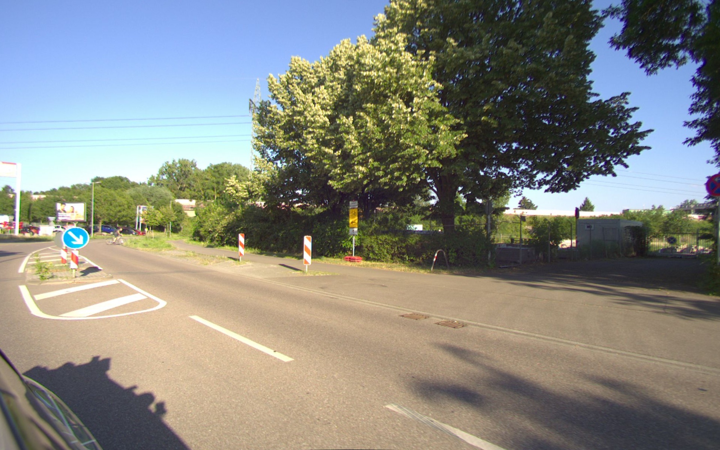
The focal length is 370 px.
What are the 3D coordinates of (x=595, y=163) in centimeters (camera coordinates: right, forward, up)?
(979, 1518, 237)

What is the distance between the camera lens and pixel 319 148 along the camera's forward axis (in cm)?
1538

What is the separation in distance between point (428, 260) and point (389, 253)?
2313 mm

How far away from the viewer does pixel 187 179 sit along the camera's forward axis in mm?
72777

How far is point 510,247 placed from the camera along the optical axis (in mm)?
18918

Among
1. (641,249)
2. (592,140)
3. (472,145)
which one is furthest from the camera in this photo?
(641,249)

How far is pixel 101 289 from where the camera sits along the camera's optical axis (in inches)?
342

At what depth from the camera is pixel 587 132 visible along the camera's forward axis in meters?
14.9

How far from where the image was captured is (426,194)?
79.9 ft

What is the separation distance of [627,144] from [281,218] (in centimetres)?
1915

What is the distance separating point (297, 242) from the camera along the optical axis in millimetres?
23028

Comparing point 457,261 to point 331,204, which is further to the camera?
point 331,204

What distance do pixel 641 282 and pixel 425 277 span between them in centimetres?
611

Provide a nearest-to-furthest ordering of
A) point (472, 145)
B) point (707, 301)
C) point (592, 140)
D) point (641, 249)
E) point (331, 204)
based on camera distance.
point (707, 301) → point (472, 145) → point (592, 140) → point (331, 204) → point (641, 249)

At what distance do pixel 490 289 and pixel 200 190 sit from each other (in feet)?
232

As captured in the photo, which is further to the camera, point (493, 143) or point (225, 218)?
point (225, 218)

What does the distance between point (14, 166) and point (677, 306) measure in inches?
3391

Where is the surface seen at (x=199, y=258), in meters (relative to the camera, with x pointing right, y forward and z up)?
(-8.15, 19.66, -1.78)

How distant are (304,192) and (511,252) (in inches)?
433

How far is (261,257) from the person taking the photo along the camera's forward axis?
2055cm

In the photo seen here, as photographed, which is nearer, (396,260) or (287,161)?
(396,260)

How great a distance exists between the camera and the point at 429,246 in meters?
15.6

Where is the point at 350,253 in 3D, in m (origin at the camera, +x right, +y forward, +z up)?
(-0.23, 19.35, -1.50)
